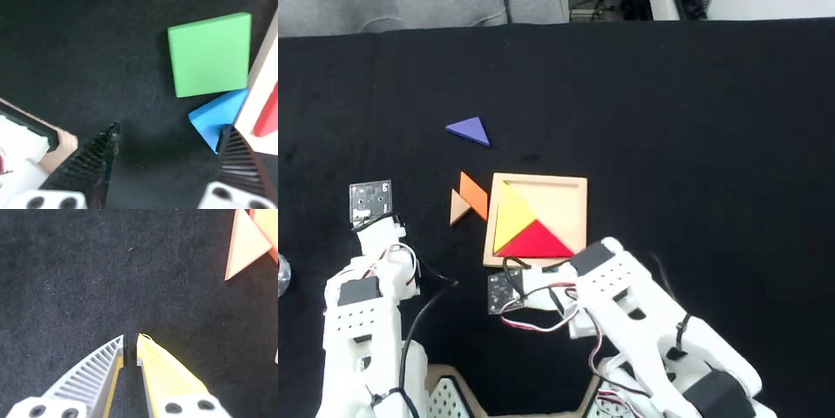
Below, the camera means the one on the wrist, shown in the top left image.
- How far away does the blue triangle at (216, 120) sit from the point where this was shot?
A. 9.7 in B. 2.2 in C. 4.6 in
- C
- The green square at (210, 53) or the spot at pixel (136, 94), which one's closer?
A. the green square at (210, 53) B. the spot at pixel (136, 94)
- A
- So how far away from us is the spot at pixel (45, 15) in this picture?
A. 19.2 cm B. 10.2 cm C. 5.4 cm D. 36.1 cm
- B
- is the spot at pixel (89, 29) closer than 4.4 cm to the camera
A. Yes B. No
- B
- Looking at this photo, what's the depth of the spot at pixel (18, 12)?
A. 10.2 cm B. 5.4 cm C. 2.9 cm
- A
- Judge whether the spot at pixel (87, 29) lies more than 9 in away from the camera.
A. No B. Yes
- A
